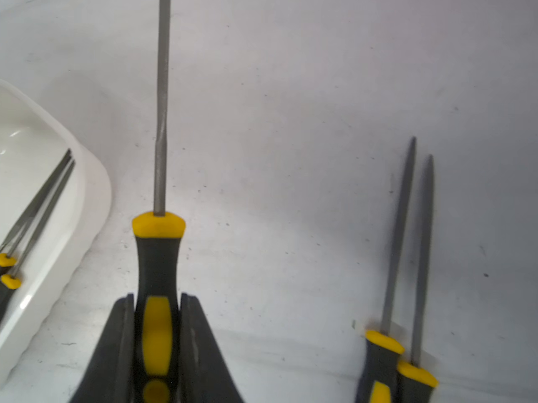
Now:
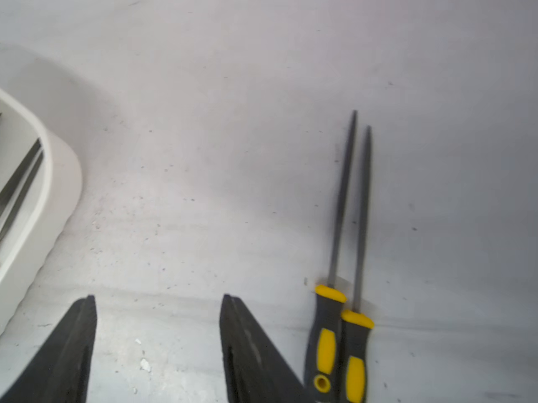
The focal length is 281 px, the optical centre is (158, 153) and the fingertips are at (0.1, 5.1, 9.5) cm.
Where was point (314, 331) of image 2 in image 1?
[365, 382]
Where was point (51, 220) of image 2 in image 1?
[80, 238]
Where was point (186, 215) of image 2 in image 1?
[220, 240]
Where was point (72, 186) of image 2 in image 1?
[102, 203]
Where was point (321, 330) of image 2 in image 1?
[373, 382]
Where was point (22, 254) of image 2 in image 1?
[53, 272]
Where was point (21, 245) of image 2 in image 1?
[52, 263]
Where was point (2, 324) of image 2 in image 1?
[27, 339]
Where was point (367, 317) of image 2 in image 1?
[428, 373]
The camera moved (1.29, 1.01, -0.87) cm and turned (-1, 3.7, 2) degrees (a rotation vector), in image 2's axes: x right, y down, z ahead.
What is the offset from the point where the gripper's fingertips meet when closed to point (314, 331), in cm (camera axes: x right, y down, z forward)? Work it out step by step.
In image 1: (365, 382)
Lens distortion: small
Corrected for the turn = (365, 382) rotated by (1, -3.7, -2) degrees = (343, 358)
Parallax in x = 343 - 314 = 29 px
Pixels from centre = 343 - 158 = 185 px
Depth = (focal length · move right - pixels from centre · move ahead) / parallax = (281 · 1.29 - 185 · (-0.87)) / 29 = (362.49 - (-160.95)) / 29 = 523.44 / 29 = 18.0 cm
Right of the camera ≈ 10.1 cm
Down from the camera ≈ 10.7 cm
From the fingertips = (right, down, depth) - fingertips = (10.1, 10.7, 18.0) - (0.1, 5.1, 9.5) = (10.0, 5.6, 8.5) cm
If I closed now, would that point be between the fingertips? no
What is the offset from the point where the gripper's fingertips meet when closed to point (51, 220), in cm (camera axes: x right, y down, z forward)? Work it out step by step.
In image 1: (80, 238)
Lens distortion: small
Corrected for the turn = (80, 238) rotated by (1, -3.7, -2) degrees = (64, 237)
Parallax in y = 237 - 220 = 17 px
Pixels from centre = 237 - 153 = 84 px
Depth = (focal length · move down - pixels from centre · move ahead) / parallax = (281 · 1.01 - 84 · (-0.87)) / 17 = (283.81 - (-73.08)) / 17 = 356.89 / 17 = 21.0 cm
Right of the camera ≈ -8.0 cm
Down from the camera ≈ 4.7 cm
From the fingertips = (right, down, depth) - fingertips = (-8.0, 4.7, 21.0) - (0.1, 5.1, 9.5) = (-8.1, -0.4, 11.5) cm
If I closed now, would that point be between the fingertips? no
